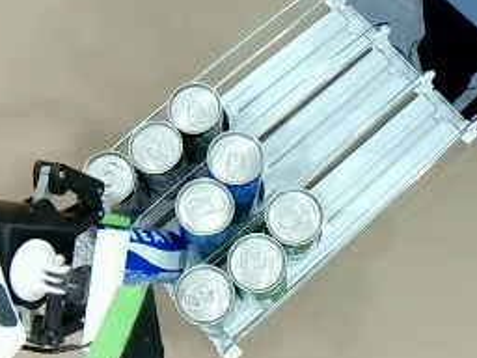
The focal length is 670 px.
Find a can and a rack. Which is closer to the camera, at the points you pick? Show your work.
Can: pixel (205, 297), depth ≈ 55.0 cm
Rack: pixel (351, 125), depth ≈ 75.8 cm
Compare the depths: 55.0 < 75.8
Closer to the camera: can
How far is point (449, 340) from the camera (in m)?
0.689
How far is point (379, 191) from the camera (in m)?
0.736
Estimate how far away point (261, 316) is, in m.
0.676
